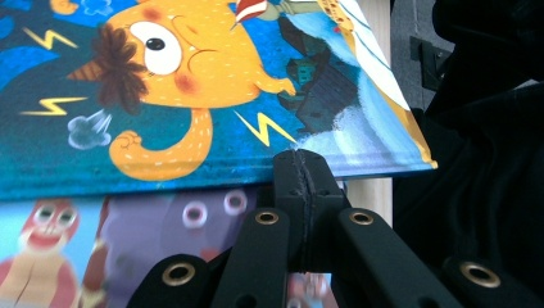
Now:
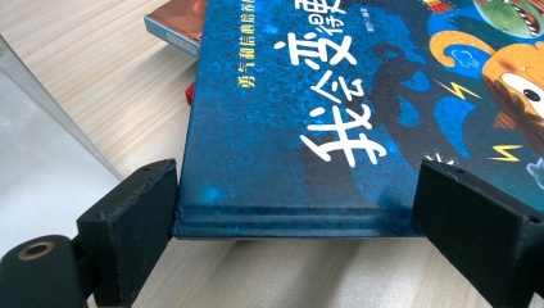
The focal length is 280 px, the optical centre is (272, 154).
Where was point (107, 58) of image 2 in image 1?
out of view
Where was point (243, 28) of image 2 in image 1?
out of view
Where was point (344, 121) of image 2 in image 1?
out of view
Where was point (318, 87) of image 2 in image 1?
out of view
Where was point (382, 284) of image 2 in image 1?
out of view
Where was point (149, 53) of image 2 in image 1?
out of view
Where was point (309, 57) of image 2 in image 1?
out of view
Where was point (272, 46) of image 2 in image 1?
out of view
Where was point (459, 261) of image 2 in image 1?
on the gripper
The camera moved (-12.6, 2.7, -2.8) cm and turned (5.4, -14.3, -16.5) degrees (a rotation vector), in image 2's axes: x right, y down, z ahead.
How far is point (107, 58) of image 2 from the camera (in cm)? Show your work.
In image 1: out of view, so can't triangulate
Depth by eye ≈ 18.1 cm
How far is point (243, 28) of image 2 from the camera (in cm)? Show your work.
In image 1: out of view, so can't triangulate
Depth by eye ≈ 14.3 cm
